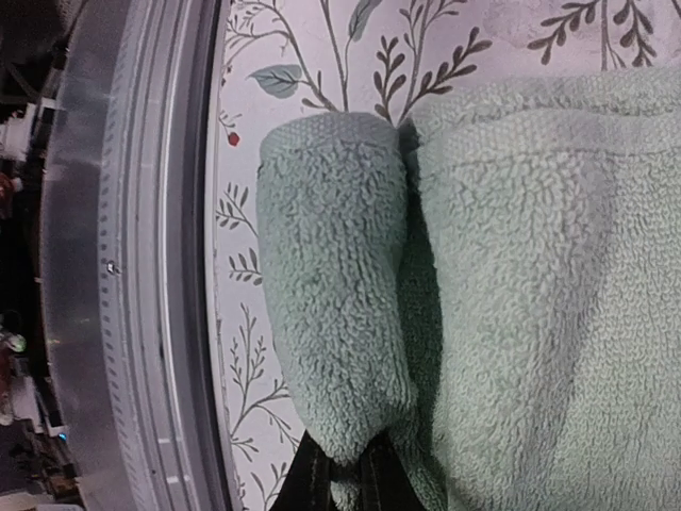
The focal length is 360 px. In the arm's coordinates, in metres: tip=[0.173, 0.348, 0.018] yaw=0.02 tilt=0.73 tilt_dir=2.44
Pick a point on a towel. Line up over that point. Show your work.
Towel: at (516, 369)
Where the gripper would land: (374, 418)
Gap right in the image ≈ 0.046 m
Gap up in the image ≈ 0.030 m
Image right, in the arm's axes = (cos(yaw), sin(yaw)) = (cos(0.02), sin(0.02)) = (1.000, 0.020)
Image up, in the arm's axes = (-sin(yaw), cos(yaw)) = (-0.020, 1.000)
Move = gap right × image right + gap up × image up = 0.046 × (1.000, 0.020) + 0.030 × (-0.020, 1.000) = (0.045, 0.031) m
New position = tip + move = (0.173, 0.348) + (0.045, 0.031) = (0.218, 0.379) m
Length of the move = √(0.045² + 0.031²) = 0.055 m
Lined up before moving (within 0.02 m)? 0.055 ≥ 0.02, so no
